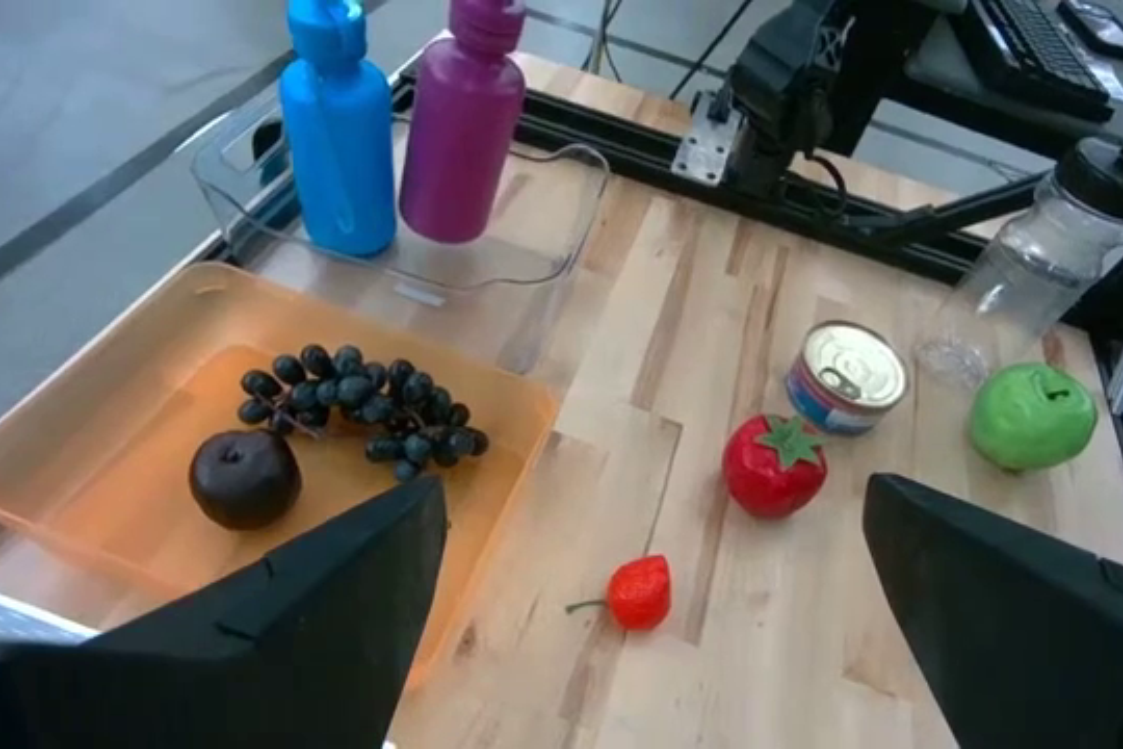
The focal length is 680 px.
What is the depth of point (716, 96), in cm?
76.0
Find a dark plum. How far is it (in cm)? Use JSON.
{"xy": [244, 479], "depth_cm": 35.9}
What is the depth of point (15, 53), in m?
2.12
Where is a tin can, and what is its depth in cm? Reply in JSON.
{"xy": [847, 377], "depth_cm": 50.2}
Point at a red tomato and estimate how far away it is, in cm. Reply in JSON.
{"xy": [774, 465], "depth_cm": 42.0}
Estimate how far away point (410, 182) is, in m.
0.49
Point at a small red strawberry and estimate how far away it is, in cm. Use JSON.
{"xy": [639, 591], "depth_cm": 37.6}
